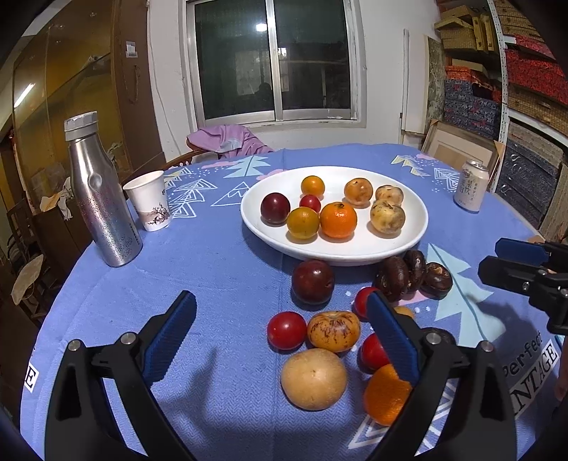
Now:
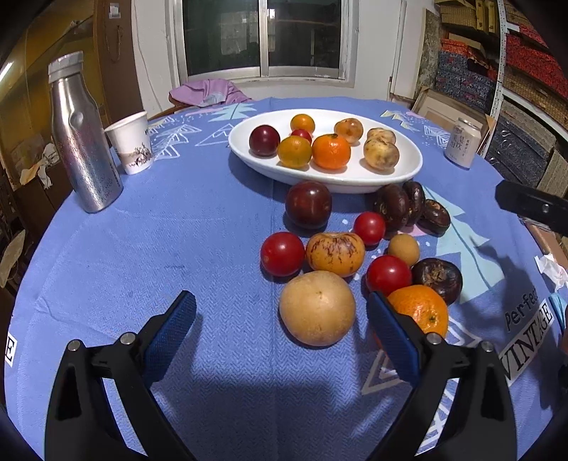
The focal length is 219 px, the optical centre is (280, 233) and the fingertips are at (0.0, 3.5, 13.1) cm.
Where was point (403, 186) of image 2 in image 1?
[404, 257]
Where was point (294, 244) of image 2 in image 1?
[296, 323]
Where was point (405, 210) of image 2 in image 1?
[403, 284]
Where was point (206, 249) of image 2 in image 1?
[219, 319]
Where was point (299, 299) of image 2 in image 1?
[296, 376]
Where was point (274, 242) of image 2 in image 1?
[279, 321]
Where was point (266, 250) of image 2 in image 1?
[272, 328]
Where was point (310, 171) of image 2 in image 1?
[318, 240]
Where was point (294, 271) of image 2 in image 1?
[296, 345]
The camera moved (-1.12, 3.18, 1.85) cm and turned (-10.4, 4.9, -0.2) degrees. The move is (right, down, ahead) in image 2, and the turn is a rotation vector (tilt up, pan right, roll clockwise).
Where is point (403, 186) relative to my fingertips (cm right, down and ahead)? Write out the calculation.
In image 1: (404, 257)
Lens distortion: too large to triangulate
Depth: about 17.7 cm
Right of the camera: about 11.4 cm
Down from the camera: about -4.4 cm
From the fingertips = (right, down, depth) - fingertips = (11.4, -4.4, 17.7) - (0.0, 3.5, 13.1) = (11.4, -7.9, 4.6) cm
Between the fingers? no
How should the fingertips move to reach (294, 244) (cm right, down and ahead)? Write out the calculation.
In image 1: (296, 323)
Lens distortion: too large to triangulate
Depth: about 14.4 cm
Right of the camera = (x - centre x) * depth / focal length = (294 - 280) * 14.4 / 219 = 0.9 cm
Down from the camera = (y - centre y) * depth / focal length = (244 - 233) * 14.4 / 219 = 0.7 cm
From the fingertips = (right, down, depth) - fingertips = (0.9, 0.7, 14.4) - (0.0, 3.5, 13.1) = (0.9, -2.8, 1.3) cm
Between the fingers? no
